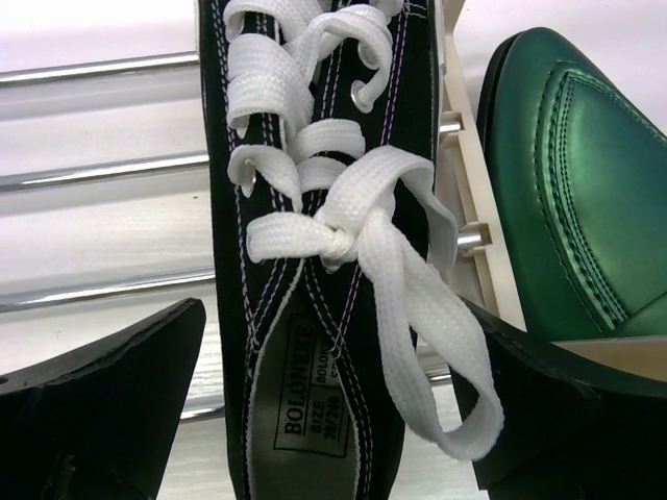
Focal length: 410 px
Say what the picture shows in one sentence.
The picture shows a close-up of a black lace-up sneaker on a metal-rod rack, with a shiny green shoe beside it and dark gripper fingers at the lower edges.
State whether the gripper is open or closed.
Open
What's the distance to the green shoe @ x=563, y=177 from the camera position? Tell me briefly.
Estimated at 17.3 cm.
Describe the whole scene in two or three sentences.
A black canvas sneaker with white laces tied in a bow lies across a rack of shiny metal rods, between two dark gripper fingers. To its right, past a cream-coloured rack side piece, is part of a glossy green shoe with decorative stitching. The surface behind the rods is white.
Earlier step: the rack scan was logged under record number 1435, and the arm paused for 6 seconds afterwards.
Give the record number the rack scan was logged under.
1435
